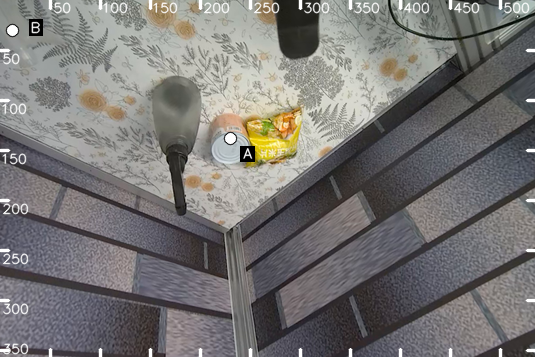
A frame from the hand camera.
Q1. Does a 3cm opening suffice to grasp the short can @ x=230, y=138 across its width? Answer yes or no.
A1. no

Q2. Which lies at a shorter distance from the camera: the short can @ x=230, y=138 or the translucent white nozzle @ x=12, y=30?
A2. the translucent white nozzle

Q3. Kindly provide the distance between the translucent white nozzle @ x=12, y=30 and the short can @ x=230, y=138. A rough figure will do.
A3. around 35cm

